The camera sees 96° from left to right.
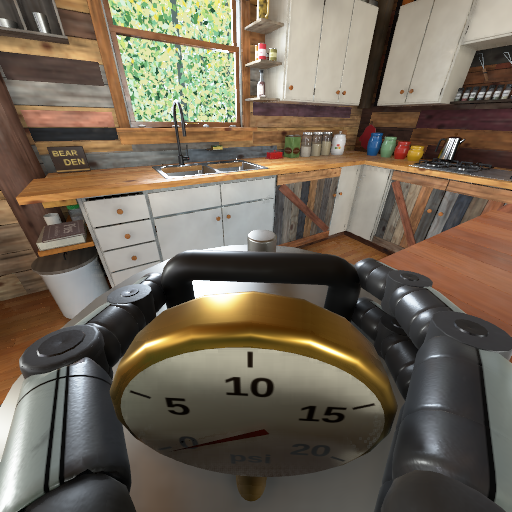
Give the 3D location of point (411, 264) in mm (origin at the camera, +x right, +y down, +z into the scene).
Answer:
(423, 23, 619)

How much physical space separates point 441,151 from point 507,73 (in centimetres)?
64.7

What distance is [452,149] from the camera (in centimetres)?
204.1

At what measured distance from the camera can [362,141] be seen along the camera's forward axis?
2.94 metres

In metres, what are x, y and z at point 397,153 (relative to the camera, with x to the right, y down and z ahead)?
(1.502, -1.088, 2.417)

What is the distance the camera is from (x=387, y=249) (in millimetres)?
2501

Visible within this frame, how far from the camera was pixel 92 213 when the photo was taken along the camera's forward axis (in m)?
1.34

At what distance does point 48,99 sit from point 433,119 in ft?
10.69

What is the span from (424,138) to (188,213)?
2.56 meters

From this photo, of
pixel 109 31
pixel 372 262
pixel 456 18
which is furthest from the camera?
pixel 456 18

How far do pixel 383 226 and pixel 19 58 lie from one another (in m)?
3.05

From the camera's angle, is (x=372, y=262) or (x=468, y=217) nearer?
(x=372, y=262)

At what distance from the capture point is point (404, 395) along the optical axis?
0.267ft

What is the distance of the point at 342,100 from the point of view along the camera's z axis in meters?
2.28

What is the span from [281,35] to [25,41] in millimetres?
1685

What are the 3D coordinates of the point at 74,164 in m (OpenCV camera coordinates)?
(-1.298, -0.654, 1.628)

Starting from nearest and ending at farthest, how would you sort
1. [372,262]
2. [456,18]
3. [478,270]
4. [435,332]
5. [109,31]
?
[435,332] → [372,262] → [478,270] → [109,31] → [456,18]

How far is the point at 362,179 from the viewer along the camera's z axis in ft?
8.09

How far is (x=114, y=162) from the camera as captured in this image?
5.876ft

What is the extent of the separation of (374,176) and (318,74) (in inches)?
42.69

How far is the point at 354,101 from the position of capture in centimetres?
235.9

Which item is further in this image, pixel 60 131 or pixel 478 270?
pixel 60 131

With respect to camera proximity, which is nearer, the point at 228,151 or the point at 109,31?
the point at 109,31
